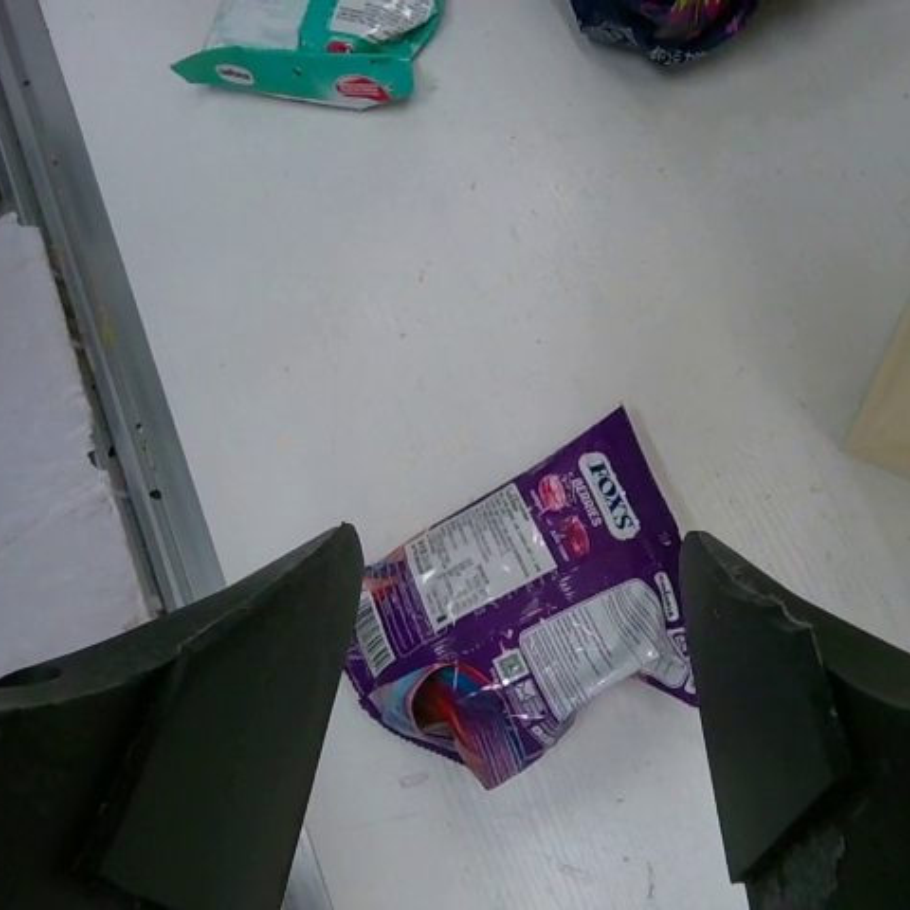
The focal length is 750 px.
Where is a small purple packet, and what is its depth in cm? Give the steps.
Pixel: (533, 607)
Edges: (469, 505), (569, 724)
Apparent span = √((569 − 469)² + (724 − 505)²) = 241 px
Actual span ≈ 10.8 cm
Depth = focal length × actual span / apparent span = 750 × 10.8 / 241 = 33.6 cm
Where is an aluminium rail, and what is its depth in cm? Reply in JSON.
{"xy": [110, 304], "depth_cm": 42.7}
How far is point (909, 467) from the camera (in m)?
0.322
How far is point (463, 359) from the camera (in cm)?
38.1
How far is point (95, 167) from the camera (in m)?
0.437
